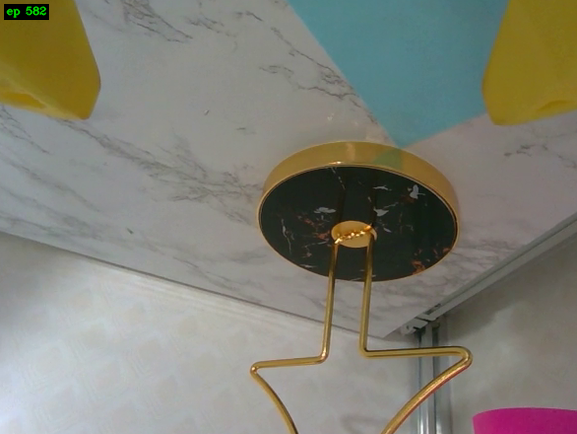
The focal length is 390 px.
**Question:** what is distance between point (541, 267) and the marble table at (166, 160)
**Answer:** around 37 cm

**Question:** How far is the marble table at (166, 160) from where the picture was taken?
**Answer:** around 30 cm

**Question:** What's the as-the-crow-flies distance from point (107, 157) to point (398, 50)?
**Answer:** around 24 cm

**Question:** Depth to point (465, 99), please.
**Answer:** around 22 cm

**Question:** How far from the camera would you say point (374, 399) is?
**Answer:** around 47 cm

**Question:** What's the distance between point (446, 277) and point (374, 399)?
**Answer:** around 21 cm

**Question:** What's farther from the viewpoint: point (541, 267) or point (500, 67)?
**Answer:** point (541, 267)

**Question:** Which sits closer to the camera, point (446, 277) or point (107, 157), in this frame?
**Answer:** point (107, 157)

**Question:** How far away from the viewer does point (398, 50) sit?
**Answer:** around 20 cm

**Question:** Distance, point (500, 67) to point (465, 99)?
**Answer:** around 14 cm

